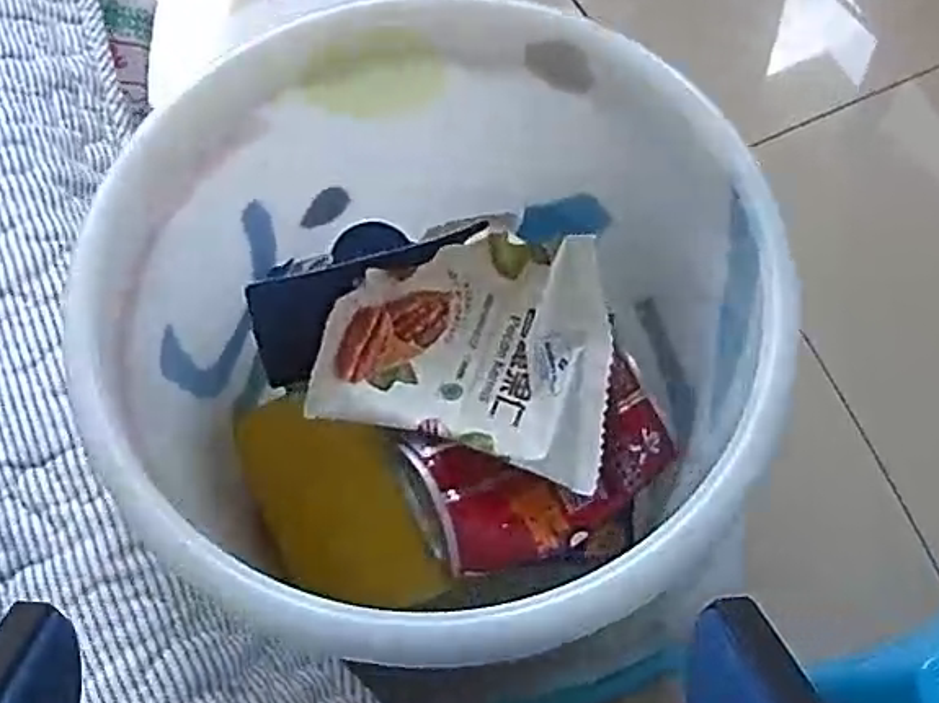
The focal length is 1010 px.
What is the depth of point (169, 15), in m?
0.718
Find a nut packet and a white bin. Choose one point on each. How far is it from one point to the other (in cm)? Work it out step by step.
Nut packet: at (482, 344), depth ≈ 31.9 cm
White bin: at (410, 108), depth ≈ 31.5 cm
Offset across the image ≈ 7.9 cm
Depth offset = 31.9 - 31.5 = 0.4 cm
Straight-line distance = sqrt(offset across the image^2 + depth offset^2) = sqrt(7.9^2 + 0.4^2) = 7.9 cm
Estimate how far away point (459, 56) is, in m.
0.297
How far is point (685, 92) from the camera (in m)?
0.263
